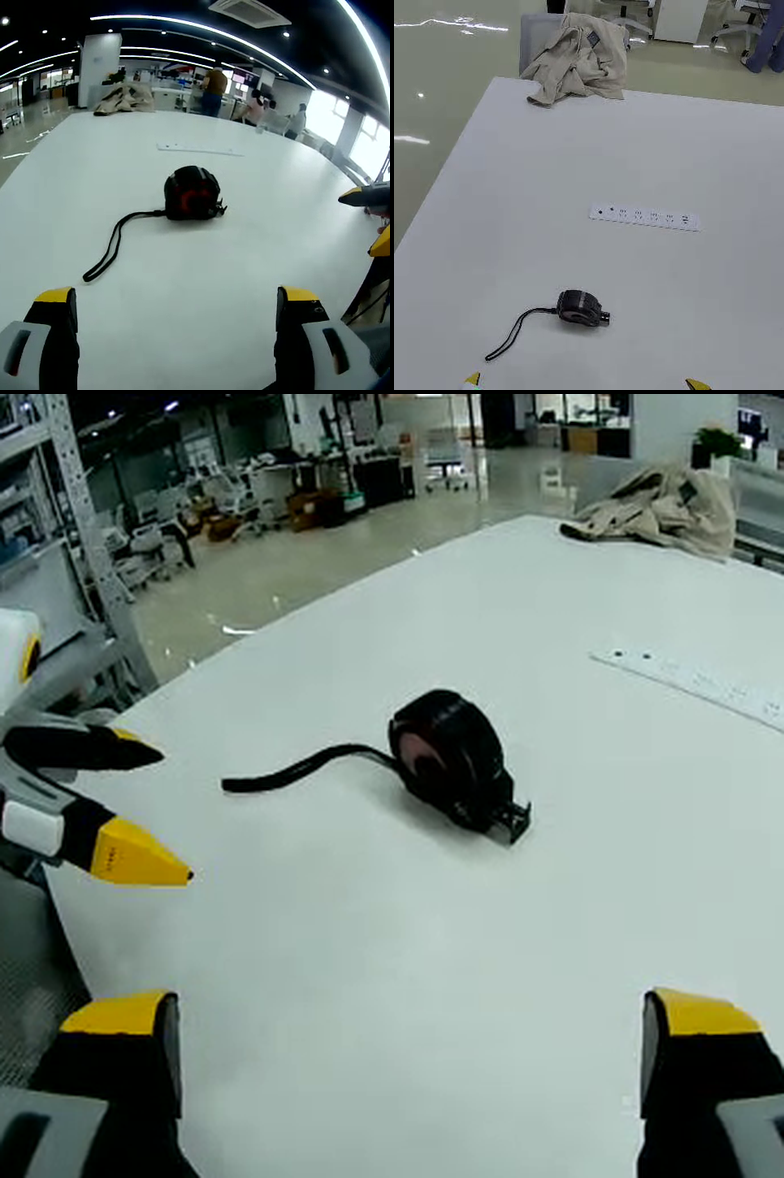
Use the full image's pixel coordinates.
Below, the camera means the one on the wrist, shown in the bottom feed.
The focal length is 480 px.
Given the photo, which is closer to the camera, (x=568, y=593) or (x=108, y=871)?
(x=108, y=871)

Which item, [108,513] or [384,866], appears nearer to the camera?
[384,866]

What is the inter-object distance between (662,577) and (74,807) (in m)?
0.85

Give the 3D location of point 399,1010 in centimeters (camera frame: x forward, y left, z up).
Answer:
(25.9, -0.4, -13.0)

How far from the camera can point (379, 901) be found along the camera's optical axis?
0.32 meters

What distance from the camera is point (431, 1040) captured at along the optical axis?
0.24 m

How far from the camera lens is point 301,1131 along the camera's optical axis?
0.21m

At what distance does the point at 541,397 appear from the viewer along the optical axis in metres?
4.66

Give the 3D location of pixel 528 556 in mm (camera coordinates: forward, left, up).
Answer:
(778, -242, 413)

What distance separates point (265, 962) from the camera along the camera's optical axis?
0.29 meters

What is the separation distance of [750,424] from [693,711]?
20.260 ft

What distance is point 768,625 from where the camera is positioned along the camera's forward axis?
521 mm

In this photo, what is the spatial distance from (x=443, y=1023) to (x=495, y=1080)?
4.6 cm

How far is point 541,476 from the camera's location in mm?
4538

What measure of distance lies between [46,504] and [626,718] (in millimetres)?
1642

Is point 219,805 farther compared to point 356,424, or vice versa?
point 356,424

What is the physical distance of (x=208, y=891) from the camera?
344 millimetres
